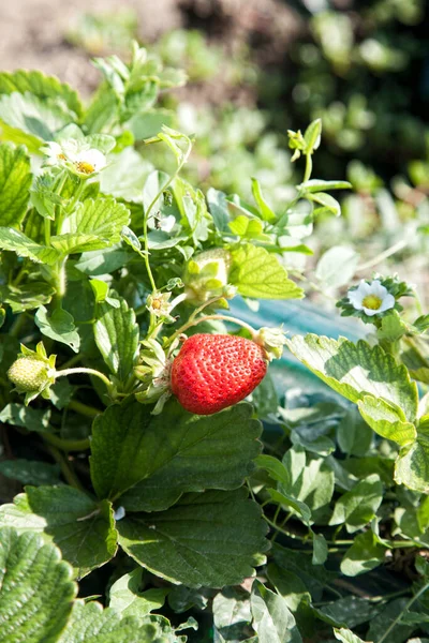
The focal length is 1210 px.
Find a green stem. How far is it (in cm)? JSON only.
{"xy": [147, 218], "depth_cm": 48.0}
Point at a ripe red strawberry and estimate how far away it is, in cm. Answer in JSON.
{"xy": [217, 372], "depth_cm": 45.7}
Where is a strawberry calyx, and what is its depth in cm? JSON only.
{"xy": [153, 375], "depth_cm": 46.2}
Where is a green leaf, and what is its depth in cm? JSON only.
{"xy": [171, 453], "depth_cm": 49.4}
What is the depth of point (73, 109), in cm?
58.1
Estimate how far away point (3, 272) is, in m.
0.505
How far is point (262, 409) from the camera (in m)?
0.527
